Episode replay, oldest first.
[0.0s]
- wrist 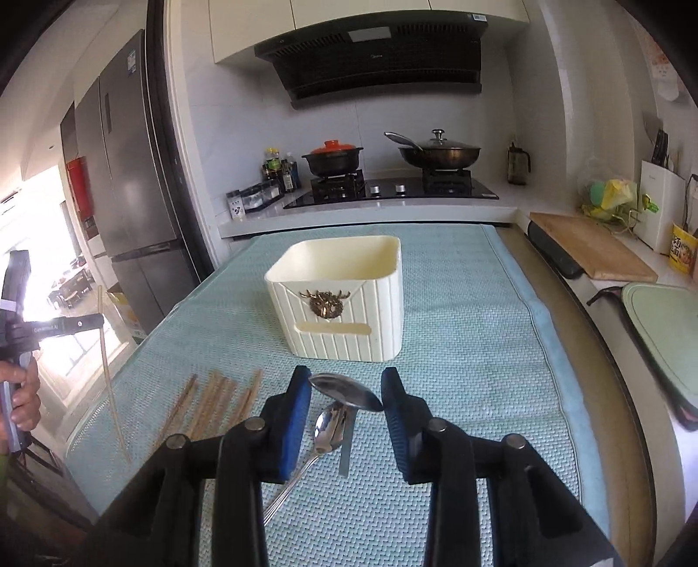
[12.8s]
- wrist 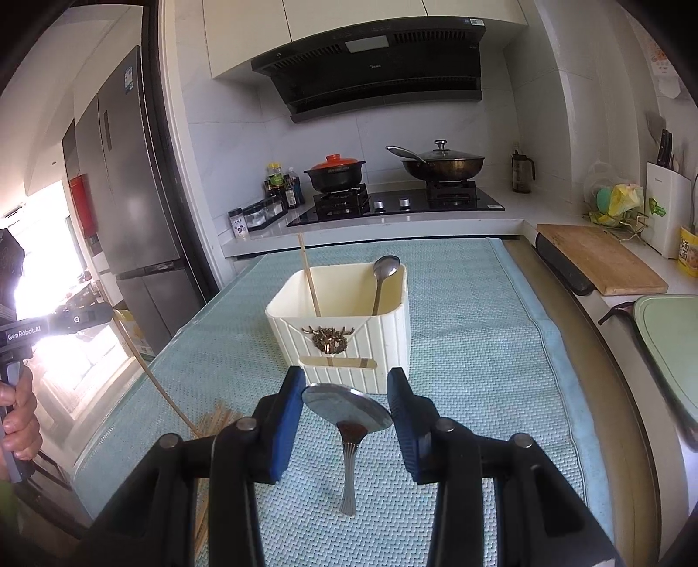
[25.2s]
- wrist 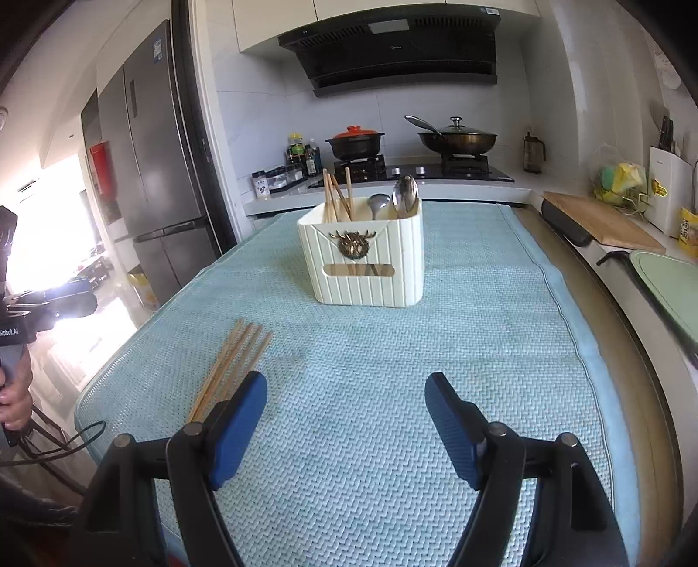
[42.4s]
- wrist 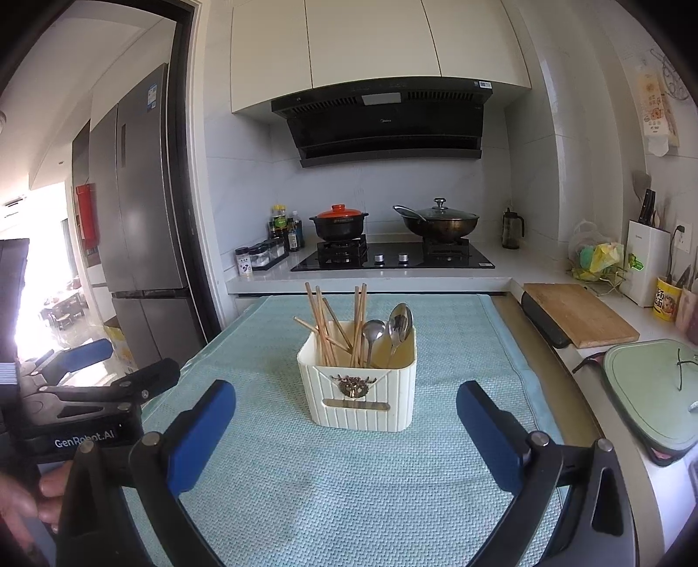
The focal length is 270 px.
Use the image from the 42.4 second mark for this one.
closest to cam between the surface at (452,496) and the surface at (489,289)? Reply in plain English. The surface at (452,496) is the nearer one.
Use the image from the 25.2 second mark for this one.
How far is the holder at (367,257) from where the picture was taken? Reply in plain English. That's 327 millimetres.
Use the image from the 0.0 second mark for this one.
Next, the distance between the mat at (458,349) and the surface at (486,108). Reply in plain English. Straight line: 1199 millimetres.
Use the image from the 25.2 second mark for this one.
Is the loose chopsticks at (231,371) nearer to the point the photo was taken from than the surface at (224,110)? Yep.
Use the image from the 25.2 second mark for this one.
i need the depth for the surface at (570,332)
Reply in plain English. Around 250 millimetres.
